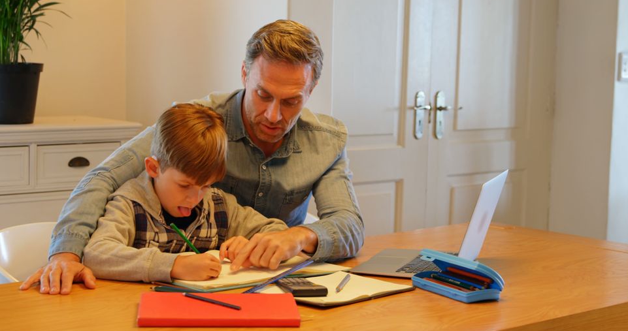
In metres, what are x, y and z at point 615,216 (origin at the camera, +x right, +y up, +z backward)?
(1.49, -0.25, -3.74)

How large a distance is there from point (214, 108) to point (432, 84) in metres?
1.79

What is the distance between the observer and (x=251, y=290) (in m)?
1.42

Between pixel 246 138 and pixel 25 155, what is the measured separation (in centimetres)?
132

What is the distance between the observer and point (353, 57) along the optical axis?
3225 mm

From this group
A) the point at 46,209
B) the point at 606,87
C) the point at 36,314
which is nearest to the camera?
the point at 36,314

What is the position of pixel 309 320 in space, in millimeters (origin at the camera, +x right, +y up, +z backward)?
(-8, -266, -1305)

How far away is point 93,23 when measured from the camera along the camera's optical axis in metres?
3.48

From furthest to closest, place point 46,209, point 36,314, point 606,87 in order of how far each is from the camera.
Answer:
point 606,87
point 46,209
point 36,314

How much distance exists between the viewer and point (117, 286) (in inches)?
56.7

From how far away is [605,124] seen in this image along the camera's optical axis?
3.68m

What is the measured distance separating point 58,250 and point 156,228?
0.67 feet

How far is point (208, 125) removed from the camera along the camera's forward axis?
5.09ft

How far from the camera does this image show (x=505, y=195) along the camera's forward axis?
12.8ft

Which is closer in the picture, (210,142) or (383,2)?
(210,142)

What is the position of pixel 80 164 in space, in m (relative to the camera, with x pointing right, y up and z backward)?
(-0.91, 0.01, -2.97)

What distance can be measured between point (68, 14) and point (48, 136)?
779mm

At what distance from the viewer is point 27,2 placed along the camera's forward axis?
290 cm

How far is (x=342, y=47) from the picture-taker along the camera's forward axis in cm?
318

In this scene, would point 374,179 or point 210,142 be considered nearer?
point 210,142

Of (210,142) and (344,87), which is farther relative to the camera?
(344,87)

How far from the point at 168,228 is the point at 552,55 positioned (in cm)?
288

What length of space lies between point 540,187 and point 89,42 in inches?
93.7
